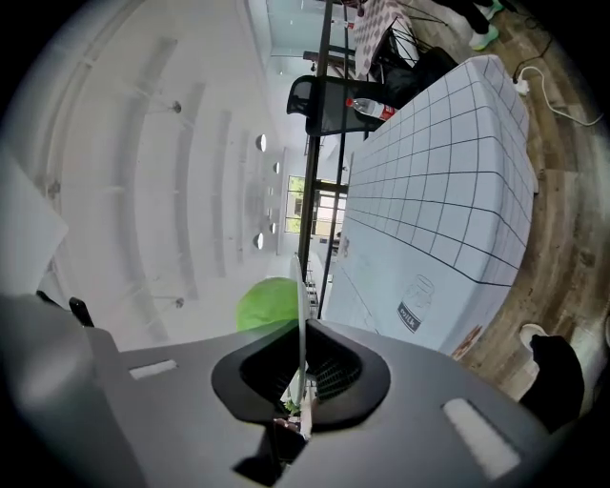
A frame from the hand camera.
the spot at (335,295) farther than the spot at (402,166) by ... 22.4 inches
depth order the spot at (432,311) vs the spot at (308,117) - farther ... the spot at (308,117)
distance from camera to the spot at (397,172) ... 15.1 inches
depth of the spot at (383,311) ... 16.0 inches
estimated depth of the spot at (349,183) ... 32.2 inches
